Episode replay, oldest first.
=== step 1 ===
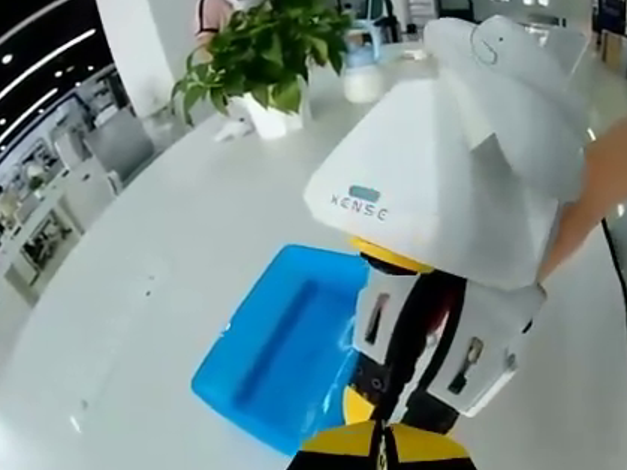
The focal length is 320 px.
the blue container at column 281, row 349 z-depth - 30 cm.
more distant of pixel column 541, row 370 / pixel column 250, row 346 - Pixel column 250, row 346.
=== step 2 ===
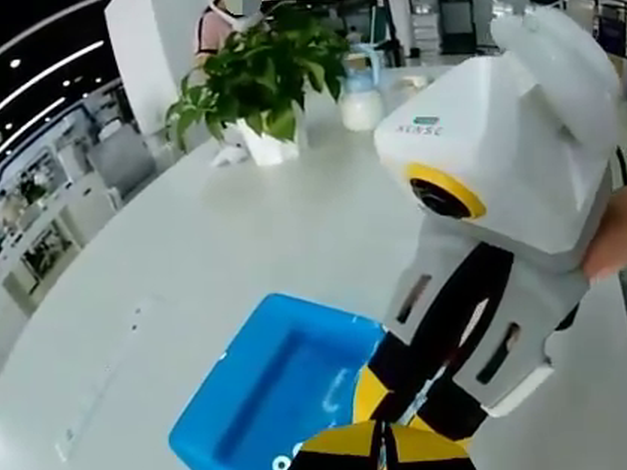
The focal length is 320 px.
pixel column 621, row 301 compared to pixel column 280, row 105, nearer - Pixel column 621, row 301.
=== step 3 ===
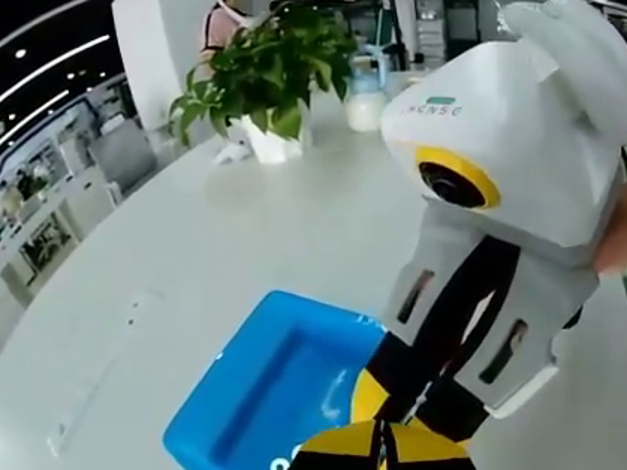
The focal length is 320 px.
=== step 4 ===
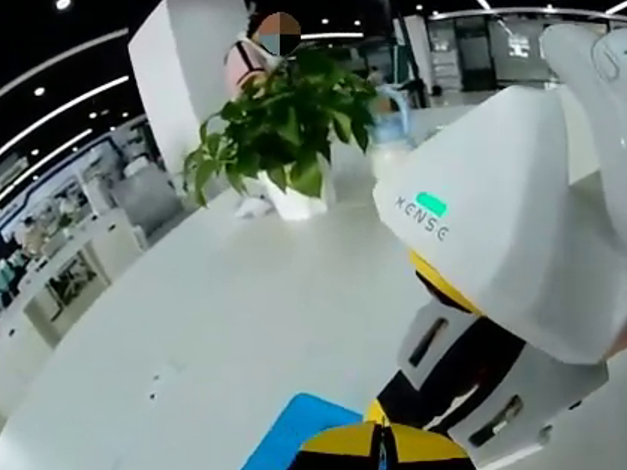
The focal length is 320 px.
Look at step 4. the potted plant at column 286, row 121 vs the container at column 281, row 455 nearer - The container.
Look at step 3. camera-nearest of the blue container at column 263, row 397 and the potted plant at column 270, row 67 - The blue container.
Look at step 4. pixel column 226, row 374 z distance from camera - 36 cm.
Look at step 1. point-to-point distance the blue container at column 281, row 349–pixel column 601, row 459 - 31 cm.
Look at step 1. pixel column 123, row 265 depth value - 54 cm.
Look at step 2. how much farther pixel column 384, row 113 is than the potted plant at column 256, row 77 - 21 cm.
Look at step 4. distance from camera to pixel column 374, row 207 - 62 cm.
